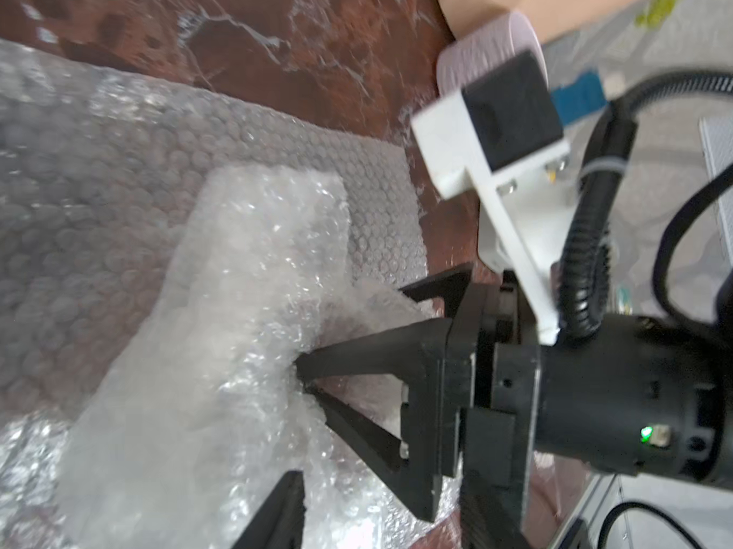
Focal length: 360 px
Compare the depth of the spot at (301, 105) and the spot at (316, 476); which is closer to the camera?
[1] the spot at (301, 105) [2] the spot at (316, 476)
2
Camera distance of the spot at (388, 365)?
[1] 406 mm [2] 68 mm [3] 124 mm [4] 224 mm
3
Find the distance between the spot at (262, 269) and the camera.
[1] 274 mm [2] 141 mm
2
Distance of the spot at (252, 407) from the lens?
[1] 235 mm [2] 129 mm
2
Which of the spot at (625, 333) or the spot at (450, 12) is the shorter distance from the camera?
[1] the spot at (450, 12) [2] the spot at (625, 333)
2
